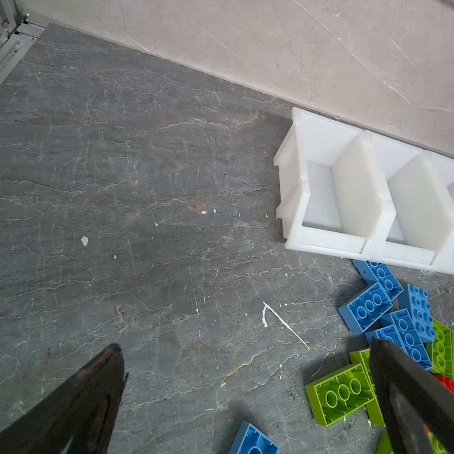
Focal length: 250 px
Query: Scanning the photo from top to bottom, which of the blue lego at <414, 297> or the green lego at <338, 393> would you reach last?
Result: The green lego
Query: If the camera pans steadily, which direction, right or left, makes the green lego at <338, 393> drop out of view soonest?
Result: Left
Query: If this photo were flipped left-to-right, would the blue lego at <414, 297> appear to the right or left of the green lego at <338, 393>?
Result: Left
